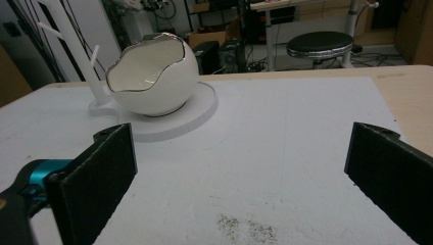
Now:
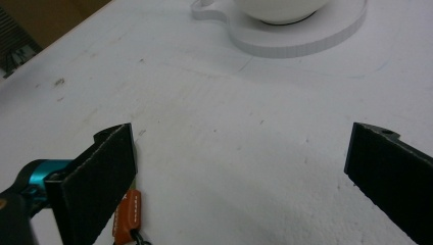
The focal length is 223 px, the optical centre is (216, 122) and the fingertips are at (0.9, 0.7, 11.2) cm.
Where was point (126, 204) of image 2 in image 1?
out of view
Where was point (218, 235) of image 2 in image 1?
out of view
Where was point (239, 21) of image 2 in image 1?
[127, 116]
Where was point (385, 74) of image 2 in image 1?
[225, 144]
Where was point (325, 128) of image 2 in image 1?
[182, 191]
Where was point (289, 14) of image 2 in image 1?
[164, 108]
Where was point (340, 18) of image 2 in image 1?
[201, 107]
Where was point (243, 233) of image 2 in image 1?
out of view
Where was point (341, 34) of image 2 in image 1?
[200, 119]
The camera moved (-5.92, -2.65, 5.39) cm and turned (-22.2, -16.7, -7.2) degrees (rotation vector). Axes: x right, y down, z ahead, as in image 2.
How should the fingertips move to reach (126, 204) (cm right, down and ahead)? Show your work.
Match in image 1: out of view, so can't triangulate
Estimated depth ≈ 17.8 cm
Right of the camera = (x - centre x) * depth / focal length = (126 - 216) * 17.8 / 223 = -7.2 cm
Down from the camera = (y - centre y) * depth / focal length = (204 - 122) * 17.8 / 223 = 6.5 cm
Offset = (right, down, depth) - fingertips = (-7.2, 6.5, 17.8) - (0.9, 0.7, 11.2) = (-8.1, 5.8, 6.6) cm
Would closing now pinch that exact spot? no
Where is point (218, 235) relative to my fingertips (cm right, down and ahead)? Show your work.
Match in image 1: out of view, so can't triangulate
Estimated depth ≈ 15.7 cm
Right of the camera = (x - centre x) * depth / focal length = (218 - 216) * 15.7 / 223 = 0.1 cm
Down from the camera = (y - centre y) * depth / focal length = (235 - 122) * 15.7 / 223 = 8.0 cm
Offset = (right, down, depth) - fingertips = (0.1, 8.0, 15.7) - (0.9, 0.7, 11.2) = (-0.8, 7.3, 4.5) cm
Would closing now pinch that exact spot? no
